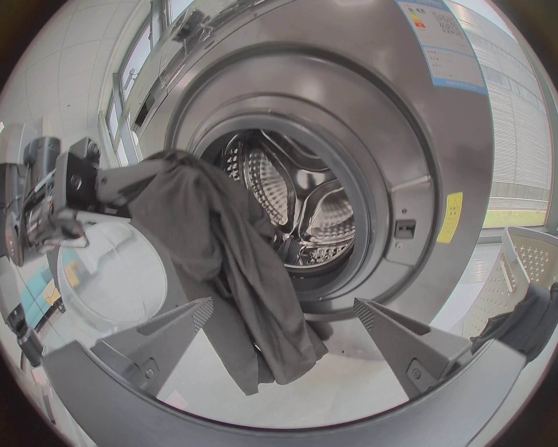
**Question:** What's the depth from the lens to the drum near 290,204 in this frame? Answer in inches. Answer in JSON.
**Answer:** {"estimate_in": 20.0}

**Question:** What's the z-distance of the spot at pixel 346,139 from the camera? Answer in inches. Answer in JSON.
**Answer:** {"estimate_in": 4.8}

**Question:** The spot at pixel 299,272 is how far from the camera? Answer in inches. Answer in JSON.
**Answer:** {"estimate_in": 12.6}

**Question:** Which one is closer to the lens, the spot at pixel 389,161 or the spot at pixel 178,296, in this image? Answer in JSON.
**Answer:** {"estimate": "spot at pixel 389,161"}

